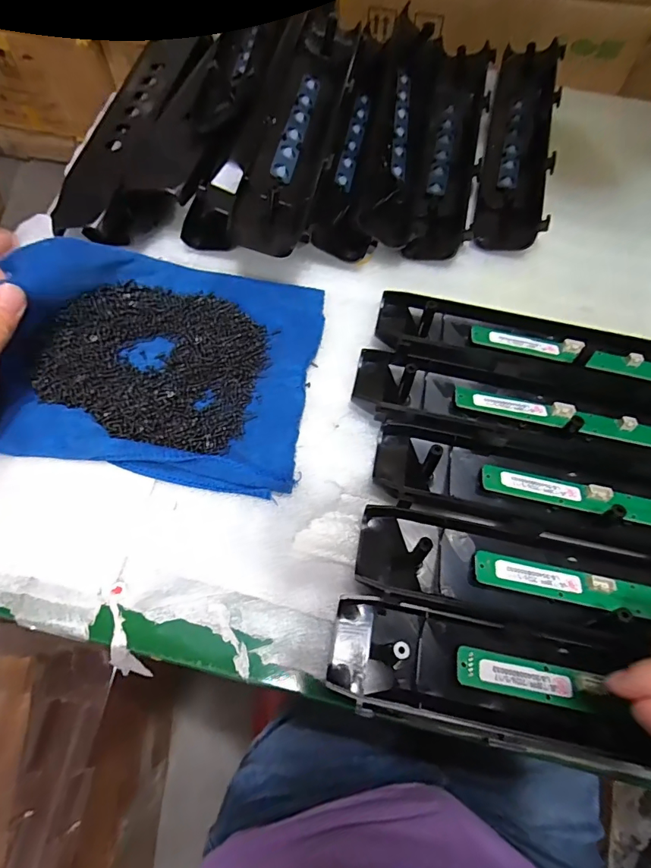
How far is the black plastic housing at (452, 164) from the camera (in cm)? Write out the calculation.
Edge pixels: (472, 53), (428, 261)
Real span ≈ 18.7 cm
Span in pixels = √((472 − 428)² + (261 − 53)²) = 213 px
Focal length ≈ 450 px
Distance = focal length × real span / span in pixels = 450 × 18.7 / 213 = 39.5 cm
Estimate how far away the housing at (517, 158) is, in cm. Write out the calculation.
Edge pixels: (531, 43), (507, 251)
Real span ≈ 18.9 cm
Span in pixels = √((531 − 507)² + (251 − 43)²) = 209 px
Distance = focal length × real span / span in pixels = 450 × 18.9 / 209 = 40.7 cm
